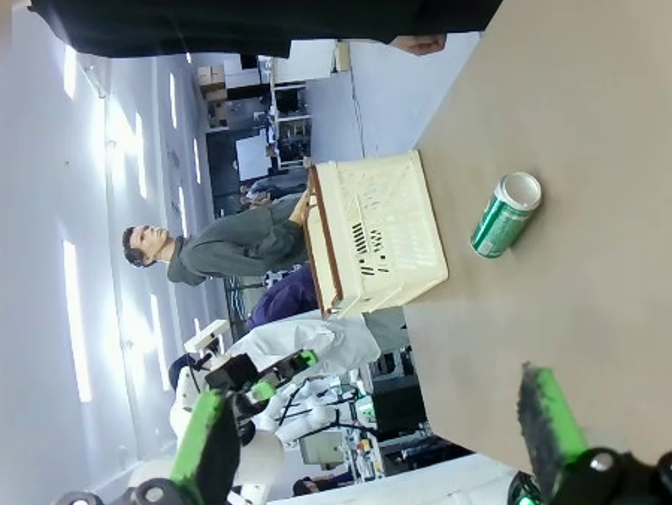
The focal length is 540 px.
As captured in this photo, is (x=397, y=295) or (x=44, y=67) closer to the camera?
(x=397, y=295)

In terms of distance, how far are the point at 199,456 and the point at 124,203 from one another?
198.70 inches

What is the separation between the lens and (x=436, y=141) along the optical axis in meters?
0.875

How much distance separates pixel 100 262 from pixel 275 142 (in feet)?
6.617

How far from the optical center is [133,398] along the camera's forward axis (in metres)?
4.160

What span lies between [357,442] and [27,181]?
8.531 feet

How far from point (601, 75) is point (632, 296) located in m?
0.203

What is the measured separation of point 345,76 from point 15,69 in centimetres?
249.4

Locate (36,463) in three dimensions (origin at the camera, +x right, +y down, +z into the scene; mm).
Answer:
(-1573, 1088, 2338)

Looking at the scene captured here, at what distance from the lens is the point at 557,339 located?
0.587 m

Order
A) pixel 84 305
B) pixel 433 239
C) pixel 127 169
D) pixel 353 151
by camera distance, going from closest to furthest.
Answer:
pixel 433 239 < pixel 84 305 < pixel 353 151 < pixel 127 169

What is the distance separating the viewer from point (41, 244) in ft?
9.786

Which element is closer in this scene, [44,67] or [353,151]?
[44,67]

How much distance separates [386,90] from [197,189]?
244.8 centimetres

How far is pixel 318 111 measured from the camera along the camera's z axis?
5.107m

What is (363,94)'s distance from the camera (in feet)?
12.601

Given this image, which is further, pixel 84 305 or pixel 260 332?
pixel 84 305

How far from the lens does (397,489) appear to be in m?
2.125

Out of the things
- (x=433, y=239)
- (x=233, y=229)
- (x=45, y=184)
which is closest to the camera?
(x=433, y=239)

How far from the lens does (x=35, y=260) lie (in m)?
2.873

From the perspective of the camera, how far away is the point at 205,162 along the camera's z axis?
5092 millimetres

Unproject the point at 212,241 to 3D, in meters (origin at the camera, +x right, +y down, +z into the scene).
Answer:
(-0.458, -0.040, 1.956)

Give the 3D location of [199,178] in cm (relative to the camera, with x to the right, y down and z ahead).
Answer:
(-133.2, -70.9, 505.8)
